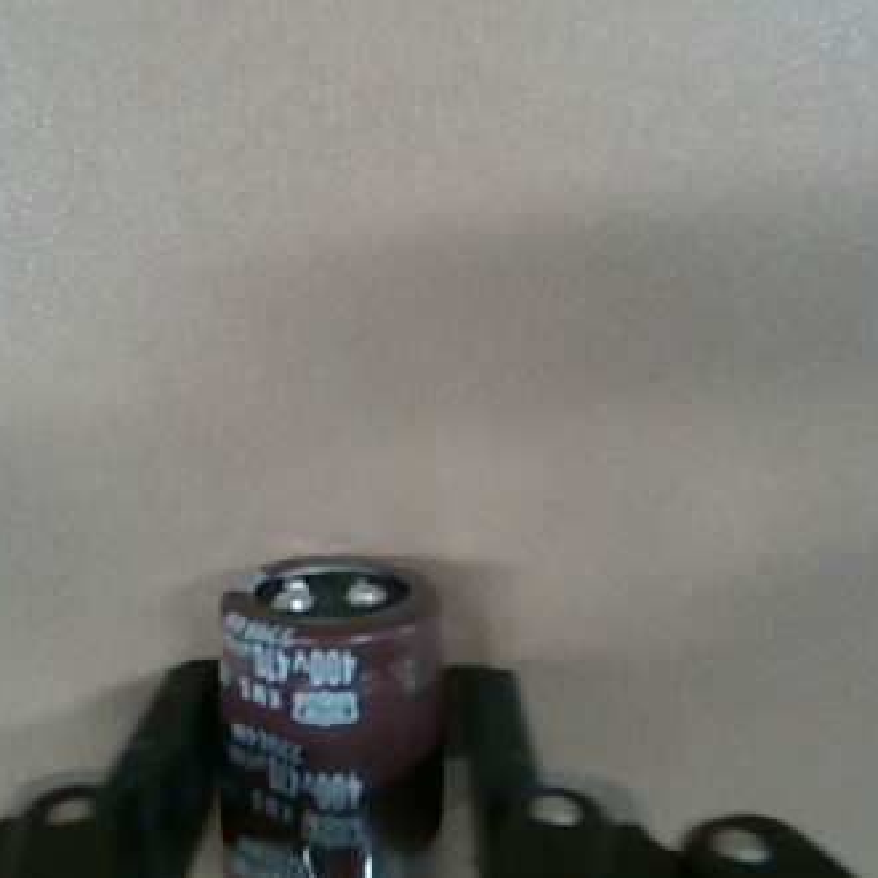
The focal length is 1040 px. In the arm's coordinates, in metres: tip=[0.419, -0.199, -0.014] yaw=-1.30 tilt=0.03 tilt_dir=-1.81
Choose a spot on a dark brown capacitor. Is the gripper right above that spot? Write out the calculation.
Dark brown capacitor: pixel (323, 751)
Going straight down, the gripper lands at: (337, 762)
Gap right in the image ≈ 0.000 m
Gap up in the image ≈ 0.016 m
Image right, in the arm's axes = (cos(yaw), sin(yaw)) = (cos(-1.30), sin(-1.30)) = (0.267, -0.964)
Image up, in the arm's axes = (-sin(yaw), cos(yaw)) = (0.964, 0.267)
Move = gap right * image right + gap up * image up = 0.000 * (0.267, -0.964) + 0.016 * (0.964, 0.267) = (0.015, 0.004) m
Goal = tip + move = (0.419, -0.199) + (0.015, 0.004) = (0.434, -0.195) m
Length of the move = sqrt(0.015^2 + 0.004^2) = 0.016 m
Lined up (within 0.02 m)? 0.016 < 0.02, so yes
